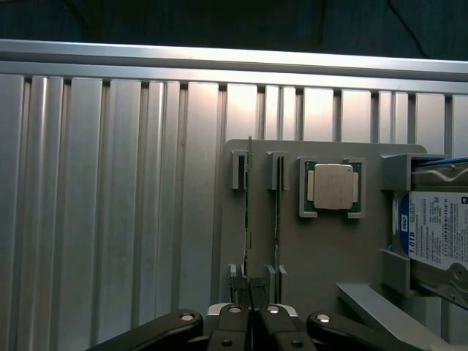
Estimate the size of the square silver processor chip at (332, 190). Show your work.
Actual size ≈ 4.3 cm
Edge pixels: (332, 209), (334, 164)
Size in pixels = √((334 − 332)² + (209 − 164)²) = 45 px
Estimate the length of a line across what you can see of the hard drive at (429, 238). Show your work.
Actual size ≈ 10.4 cm
Edge pixels: (429, 162), (429, 290)
Size in pixels = 290 − 162 = 128 px
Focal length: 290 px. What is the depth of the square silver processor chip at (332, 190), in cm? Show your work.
Depth = focal length × actual size ÷ size in pixels = 290 × 4.3 ÷ 45 = 27.7 cm
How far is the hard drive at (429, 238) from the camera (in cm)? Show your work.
Depth = focal length × actual size ÷ size in pixels = 290 × 10.4 ÷ 128 = 23.6 cm
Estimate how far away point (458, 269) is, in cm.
20.1
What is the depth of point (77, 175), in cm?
28.9
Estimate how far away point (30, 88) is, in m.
0.29
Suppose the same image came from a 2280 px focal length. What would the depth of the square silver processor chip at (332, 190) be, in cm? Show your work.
Depth = focal length × actual size ÷ size in pixels = 2280 × 4.3 ÷ 45 = 217.9 cm
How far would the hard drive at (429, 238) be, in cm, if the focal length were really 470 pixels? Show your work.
Depth = focal length × actual size ÷ size in pixels = 470 × 10.4 ÷ 128 = 38.2 cm
